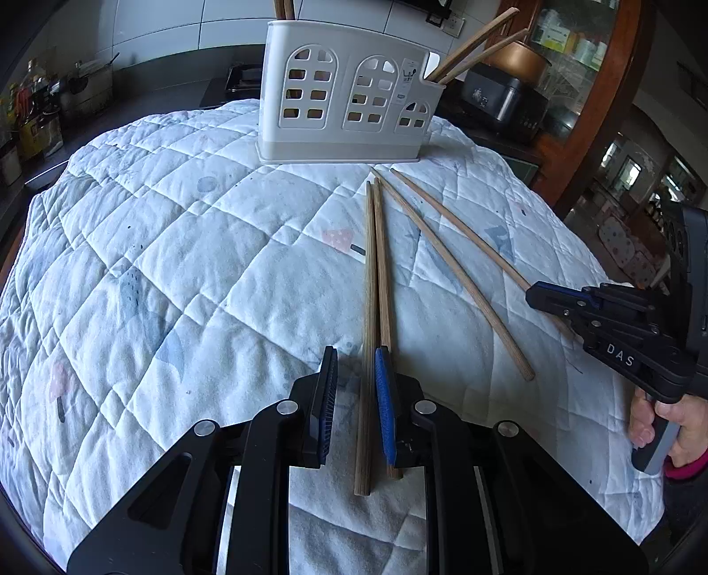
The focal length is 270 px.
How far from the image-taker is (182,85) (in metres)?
0.552

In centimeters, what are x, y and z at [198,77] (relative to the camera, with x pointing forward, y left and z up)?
(57.7, 51.9, 68.3)

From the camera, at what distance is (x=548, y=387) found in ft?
0.476

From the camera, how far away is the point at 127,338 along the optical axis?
0.107 meters

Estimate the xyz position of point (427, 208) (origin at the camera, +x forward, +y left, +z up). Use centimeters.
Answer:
(24.2, -6.6, 7.3)

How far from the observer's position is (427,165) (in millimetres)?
311

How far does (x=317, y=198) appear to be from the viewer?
0.213 metres

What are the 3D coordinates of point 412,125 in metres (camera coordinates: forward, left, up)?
(0.265, -0.062, 0.180)

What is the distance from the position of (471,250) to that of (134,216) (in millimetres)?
284

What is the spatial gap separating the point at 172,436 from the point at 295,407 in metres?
0.073

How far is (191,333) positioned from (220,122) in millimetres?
321

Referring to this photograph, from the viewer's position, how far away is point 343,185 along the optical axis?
234mm

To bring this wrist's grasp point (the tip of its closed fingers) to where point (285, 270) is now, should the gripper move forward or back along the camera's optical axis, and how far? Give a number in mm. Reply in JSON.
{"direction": "forward", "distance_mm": 30}

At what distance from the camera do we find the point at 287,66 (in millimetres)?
167

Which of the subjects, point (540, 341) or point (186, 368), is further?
point (540, 341)

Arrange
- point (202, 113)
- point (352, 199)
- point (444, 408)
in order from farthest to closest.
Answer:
point (202, 113) > point (352, 199) > point (444, 408)

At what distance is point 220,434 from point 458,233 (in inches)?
9.01

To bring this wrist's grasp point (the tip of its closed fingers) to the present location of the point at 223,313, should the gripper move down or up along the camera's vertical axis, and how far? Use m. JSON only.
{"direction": "up", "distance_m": 0.020}

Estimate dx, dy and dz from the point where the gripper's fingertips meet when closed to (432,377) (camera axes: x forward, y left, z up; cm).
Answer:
(0.5, -4.0, -1.4)

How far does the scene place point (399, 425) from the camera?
71mm

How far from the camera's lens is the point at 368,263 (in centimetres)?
17.5

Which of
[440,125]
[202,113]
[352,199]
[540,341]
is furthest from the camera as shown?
[440,125]

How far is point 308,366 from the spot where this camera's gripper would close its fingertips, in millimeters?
24

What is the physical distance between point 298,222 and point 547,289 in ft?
0.632

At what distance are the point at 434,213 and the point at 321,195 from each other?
0.341ft

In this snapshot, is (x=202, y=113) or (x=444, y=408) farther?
(x=202, y=113)
